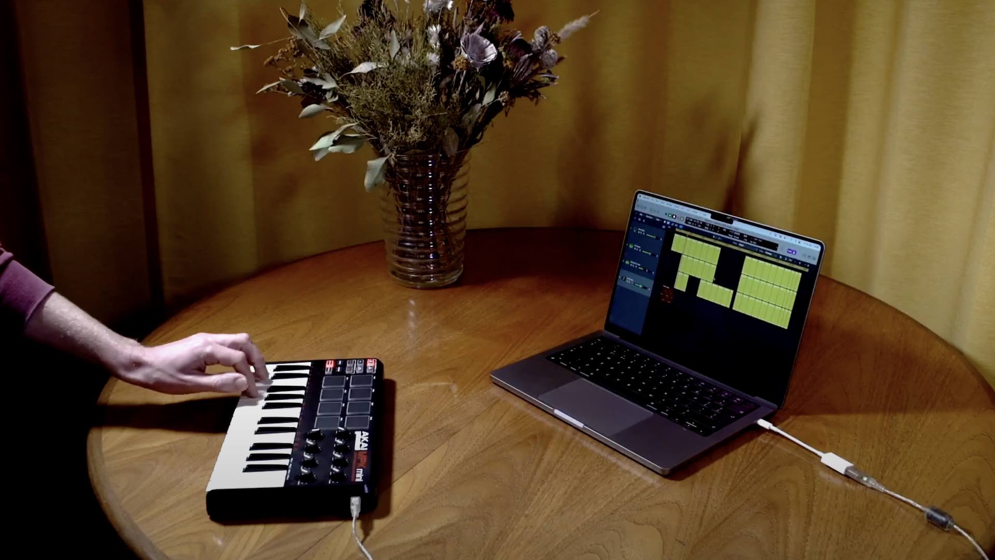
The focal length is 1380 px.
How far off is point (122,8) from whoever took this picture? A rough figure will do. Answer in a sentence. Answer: It's roughly 2.3 m from the lens.
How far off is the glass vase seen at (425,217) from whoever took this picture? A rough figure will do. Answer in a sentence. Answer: It's roughly 2.0 m from the lens.
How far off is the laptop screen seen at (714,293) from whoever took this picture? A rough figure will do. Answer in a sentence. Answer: It's roughly 1.8 m from the lens.
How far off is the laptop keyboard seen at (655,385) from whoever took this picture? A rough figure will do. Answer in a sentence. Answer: It's roughly 1.8 m from the lens.
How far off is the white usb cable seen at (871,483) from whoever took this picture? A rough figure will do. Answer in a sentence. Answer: It's roughly 1.6 m from the lens.
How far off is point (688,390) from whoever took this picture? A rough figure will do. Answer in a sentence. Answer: It's roughly 1.7 m from the lens.
